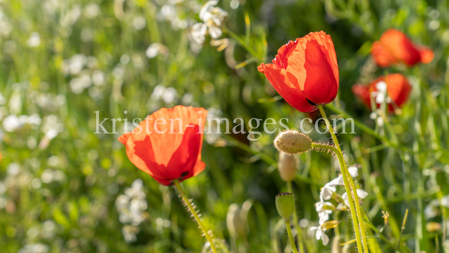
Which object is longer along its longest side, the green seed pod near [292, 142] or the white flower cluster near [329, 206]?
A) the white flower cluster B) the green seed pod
A
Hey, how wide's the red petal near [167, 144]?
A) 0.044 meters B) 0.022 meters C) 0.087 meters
A
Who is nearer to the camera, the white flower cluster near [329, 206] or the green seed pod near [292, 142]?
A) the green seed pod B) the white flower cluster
A
